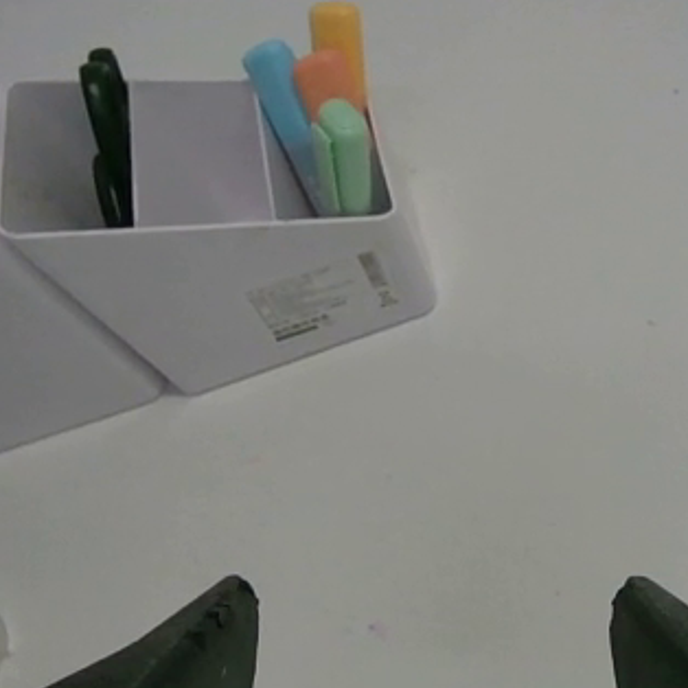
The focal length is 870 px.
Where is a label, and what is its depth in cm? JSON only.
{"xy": [299, 305], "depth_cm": 40.0}
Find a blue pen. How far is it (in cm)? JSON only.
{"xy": [270, 62], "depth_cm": 37.5}
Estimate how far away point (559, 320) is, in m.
0.404
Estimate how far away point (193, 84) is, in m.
0.392
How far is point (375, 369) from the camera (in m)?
0.421
